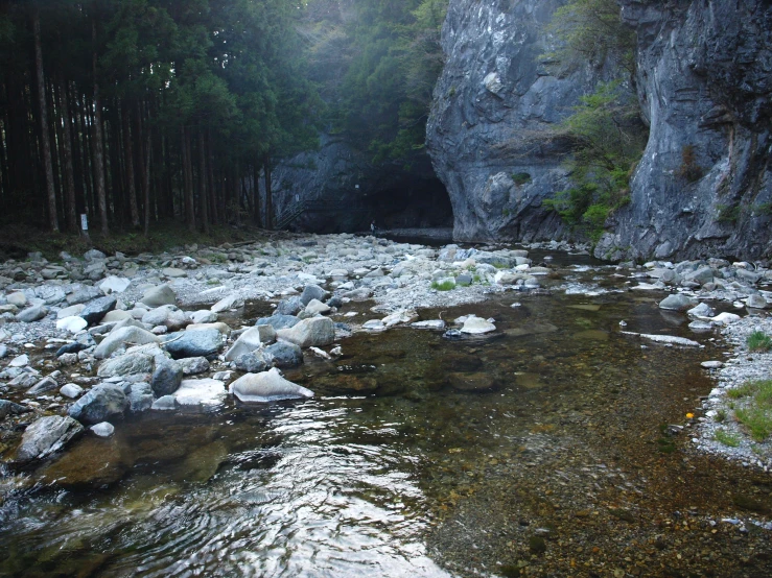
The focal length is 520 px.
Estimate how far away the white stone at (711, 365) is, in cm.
554.7
